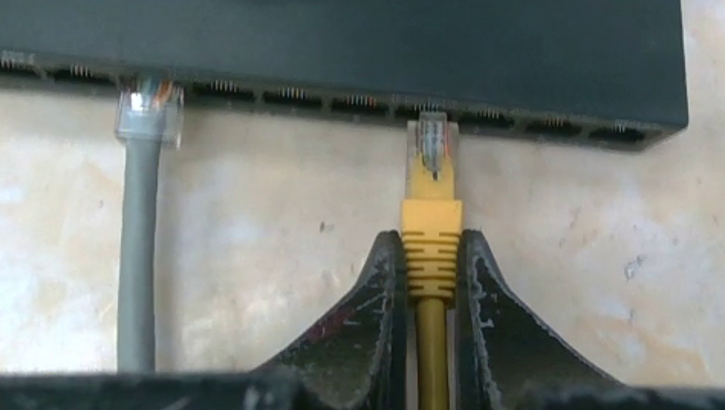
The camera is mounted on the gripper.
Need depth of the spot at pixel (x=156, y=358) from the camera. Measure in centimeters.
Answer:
~14.8cm
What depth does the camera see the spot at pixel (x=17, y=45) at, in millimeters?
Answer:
~132mm
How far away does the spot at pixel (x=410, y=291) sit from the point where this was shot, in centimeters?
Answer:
~10.7cm
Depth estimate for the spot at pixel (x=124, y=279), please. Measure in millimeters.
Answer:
~141mm
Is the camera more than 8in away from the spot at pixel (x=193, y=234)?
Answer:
no
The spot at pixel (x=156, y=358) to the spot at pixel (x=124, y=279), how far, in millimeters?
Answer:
~19mm
